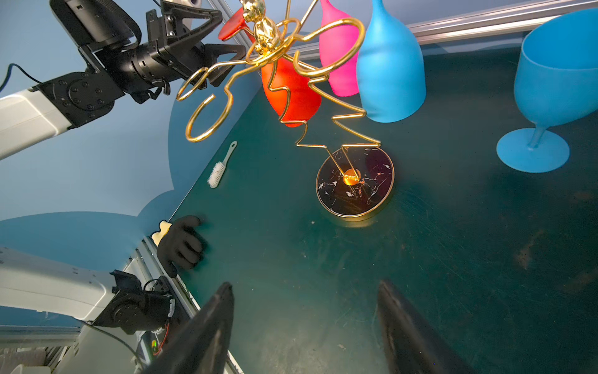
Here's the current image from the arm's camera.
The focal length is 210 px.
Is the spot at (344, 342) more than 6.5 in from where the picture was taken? Yes.
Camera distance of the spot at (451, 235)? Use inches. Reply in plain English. Measured from the camera, the spot at (451, 235) is 12.1 in away.
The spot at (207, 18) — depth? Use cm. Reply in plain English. The z-distance from the camera to the spot at (207, 18) is 29.4 cm.
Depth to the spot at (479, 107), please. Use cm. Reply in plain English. The spot at (479, 107) appears at a camera distance of 38.2 cm.
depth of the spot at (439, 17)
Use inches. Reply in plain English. Looking through the camera, the spot at (439, 17) is about 17.6 in away.
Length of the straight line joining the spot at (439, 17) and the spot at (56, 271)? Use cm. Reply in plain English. The Euclidean distance from the spot at (439, 17) to the spot at (56, 271) measures 83.7 cm.
